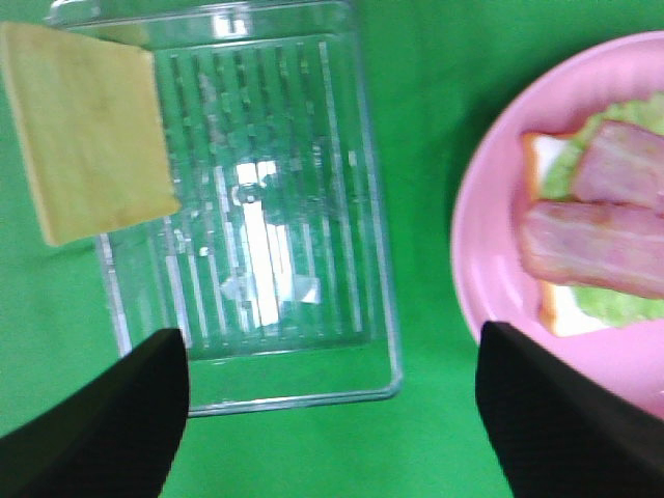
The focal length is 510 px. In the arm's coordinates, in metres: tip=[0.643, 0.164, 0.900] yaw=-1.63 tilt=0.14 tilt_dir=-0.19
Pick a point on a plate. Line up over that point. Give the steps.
Plate: at (618, 70)
Spot straight below the gripper: (318, 216)
Gap right in the picture: about 0.149 m
Gap up in the picture: about 0.080 m
Picture right, in the arm's axes = (cos(yaw), sin(yaw)) = (cos(-1.63), sin(-1.63)) = (-0.059, -0.998)
Picture up, in the arm's axes = (-sin(yaw), cos(yaw)) = (0.998, -0.059)
Move = gap right * picture right + gap up * picture up = 0.149 * (-0.059, -0.998) + 0.080 * (0.998, -0.059) = (0.071, -0.153) m
Goal = tip + move = (0.643, 0.164) + (0.071, -0.153) = (0.714, 0.011) m
Length of the move = sqrt(0.071^2 + (-0.153)^2) = 0.169 m
Lined up before the move (within 0.02 m)? 0.169 >= 0.02, so no
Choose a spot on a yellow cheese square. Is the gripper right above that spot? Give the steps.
Yellow cheese square: at (81, 92)
Spot straight below the gripper: (318, 216)
Gap right in the picture: about -0.105 m
Gap up in the picture: about 0.063 m
Picture right, in the arm's axes = (cos(yaw), sin(yaw)) = (cos(-1.63), sin(-1.63)) = (-0.059, -0.998)
Picture up, in the arm's axes = (-sin(yaw), cos(yaw)) = (0.998, -0.059)
Move = gap right * picture right + gap up * picture up = -0.105 * (-0.059, -0.998) + 0.063 * (0.998, -0.059) = (0.069, 0.101) m
Goal = tip + move = (0.643, 0.164) + (0.069, 0.101) = (0.712, 0.265) m
Length of the move = sqrt(0.069^2 + 0.101^2) = 0.122 m
Lined up (within 0.02 m)? 0.122 >= 0.02, so no
